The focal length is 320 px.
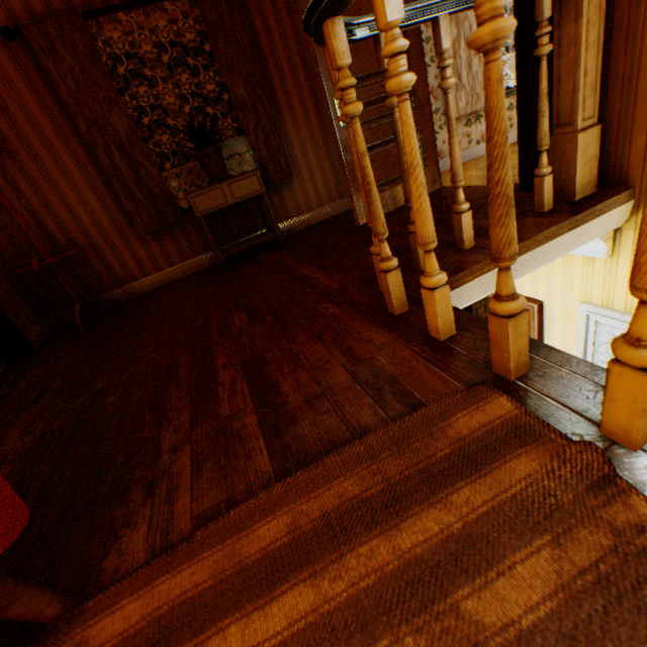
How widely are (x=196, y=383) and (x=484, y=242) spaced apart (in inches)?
76.9

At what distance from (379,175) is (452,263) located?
1.96 metres

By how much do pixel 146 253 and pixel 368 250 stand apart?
9.07 ft

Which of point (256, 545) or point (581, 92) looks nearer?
point (256, 545)

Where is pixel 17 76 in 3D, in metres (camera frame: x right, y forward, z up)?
(-2.85, 3.01, 2.30)

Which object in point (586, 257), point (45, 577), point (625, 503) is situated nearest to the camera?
point (625, 503)

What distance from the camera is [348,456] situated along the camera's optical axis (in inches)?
38.3

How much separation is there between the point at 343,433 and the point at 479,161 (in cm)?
502

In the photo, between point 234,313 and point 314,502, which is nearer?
point 314,502

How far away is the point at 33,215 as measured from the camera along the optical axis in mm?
3387

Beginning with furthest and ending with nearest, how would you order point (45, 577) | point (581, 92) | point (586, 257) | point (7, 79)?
point (7, 79)
point (586, 257)
point (581, 92)
point (45, 577)

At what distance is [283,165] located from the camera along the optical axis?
398 centimetres

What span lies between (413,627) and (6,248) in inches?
184

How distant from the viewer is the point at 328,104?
3.05 meters

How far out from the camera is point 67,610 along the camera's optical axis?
821mm

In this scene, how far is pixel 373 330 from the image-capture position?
1.60m

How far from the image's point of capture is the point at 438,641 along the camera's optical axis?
57 cm

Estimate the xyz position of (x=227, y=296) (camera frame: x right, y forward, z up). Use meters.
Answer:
(-0.83, 2.81, 0.23)

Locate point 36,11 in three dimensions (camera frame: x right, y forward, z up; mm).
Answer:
(-2585, 2918, 2813)

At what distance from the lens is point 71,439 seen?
1.59m

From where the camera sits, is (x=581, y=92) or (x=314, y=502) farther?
(x=581, y=92)

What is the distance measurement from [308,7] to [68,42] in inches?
130

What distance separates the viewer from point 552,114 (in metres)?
2.13
